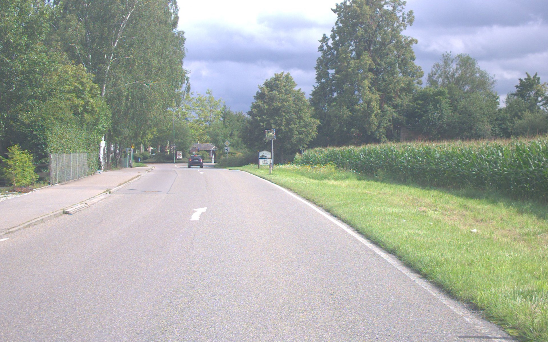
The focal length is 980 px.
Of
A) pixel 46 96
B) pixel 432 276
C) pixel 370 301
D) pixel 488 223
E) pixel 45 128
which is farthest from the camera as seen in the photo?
pixel 46 96

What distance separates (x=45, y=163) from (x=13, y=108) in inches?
141

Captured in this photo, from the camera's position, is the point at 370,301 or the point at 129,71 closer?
the point at 370,301

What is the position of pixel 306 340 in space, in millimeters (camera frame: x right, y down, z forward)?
(273, 1396, 8146)

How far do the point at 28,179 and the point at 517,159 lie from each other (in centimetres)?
1664

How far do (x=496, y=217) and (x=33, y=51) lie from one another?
23.4 meters

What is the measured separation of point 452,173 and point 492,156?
6440mm

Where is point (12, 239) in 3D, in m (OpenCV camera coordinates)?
(-4.71, 1.23, 17.64)

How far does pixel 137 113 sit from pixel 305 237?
173 feet

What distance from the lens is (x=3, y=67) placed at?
131 ft

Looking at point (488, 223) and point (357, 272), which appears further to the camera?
point (488, 223)

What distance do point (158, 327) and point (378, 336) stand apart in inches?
76.5

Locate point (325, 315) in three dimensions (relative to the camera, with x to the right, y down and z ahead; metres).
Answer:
(0.49, 1.35, 9.23)

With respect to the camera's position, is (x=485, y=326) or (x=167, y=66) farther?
(x=167, y=66)

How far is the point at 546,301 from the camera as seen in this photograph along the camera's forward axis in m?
9.57

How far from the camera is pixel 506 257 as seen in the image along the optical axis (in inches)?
564

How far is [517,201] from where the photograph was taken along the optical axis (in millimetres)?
28528

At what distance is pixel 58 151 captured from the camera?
39.0 metres

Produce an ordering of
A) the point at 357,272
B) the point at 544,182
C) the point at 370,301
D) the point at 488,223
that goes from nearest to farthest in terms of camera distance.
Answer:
the point at 370,301, the point at 357,272, the point at 488,223, the point at 544,182

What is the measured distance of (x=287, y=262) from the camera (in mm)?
13917

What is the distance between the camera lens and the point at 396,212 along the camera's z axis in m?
23.7

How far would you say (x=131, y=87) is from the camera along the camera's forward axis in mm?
65259

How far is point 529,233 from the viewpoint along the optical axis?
18841 millimetres
